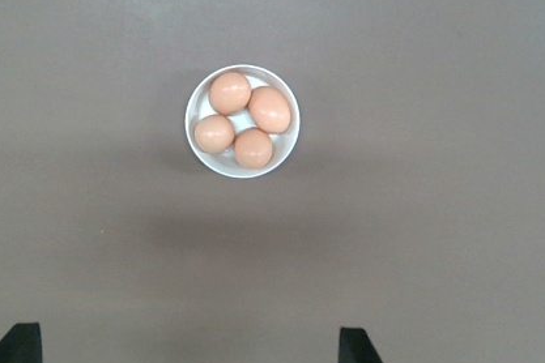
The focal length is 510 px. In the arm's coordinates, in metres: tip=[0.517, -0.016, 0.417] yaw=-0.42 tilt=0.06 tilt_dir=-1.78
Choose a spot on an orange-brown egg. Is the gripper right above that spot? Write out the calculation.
Orange-brown egg: pixel (252, 145)
Spot straight below the gripper: (209, 147)
Error right in the image ≈ 0.045 m
Error up in the image ≈ 0.002 m
Image right, in the arm's axes = (cos(yaw), sin(yaw)) = (cos(-0.42), sin(-0.42)) = (0.913, -0.408)
Image up, in the arm's axes = (-sin(yaw), cos(yaw)) = (0.408, 0.913)
Move = error right * image right + error up * image up = 0.045 * (0.913, -0.408) + 0.002 * (0.408, 0.913) = (0.042, -0.017) m
Target = tip + move = (0.517, -0.016) + (0.042, -0.017) = (0.559, -0.033) m
Length of the move = sqrt(0.042^2 + (-0.017)^2) = 0.045 m
Lined up (within 0.02 m)? 0.045 >= 0.02, so no
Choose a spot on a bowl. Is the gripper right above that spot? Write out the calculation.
Bowl: pixel (222, 163)
Spot straight below the gripper: (209, 147)
Error right in the image ≈ 0.013 m
Error up in the image ≈ -0.020 m
Image right, in the arm's axes = (cos(yaw), sin(yaw)) = (cos(-0.42), sin(-0.42)) = (0.913, -0.408)
Image up, in the arm's axes = (-sin(yaw), cos(yaw)) = (0.408, 0.913)
Move = error right * image right + error up * image up = 0.013 * (0.913, -0.408) + (-0.020) * (0.408, 0.913) = (0.004, -0.024) m
Target = tip + move = (0.517, -0.016) + (0.004, -0.024) = (0.521, -0.040) m
Length of the move = sqrt(0.004^2 + (-0.024)^2) = 0.024 m
Lined up (within 0.02 m)? 0.024 >= 0.02, so no
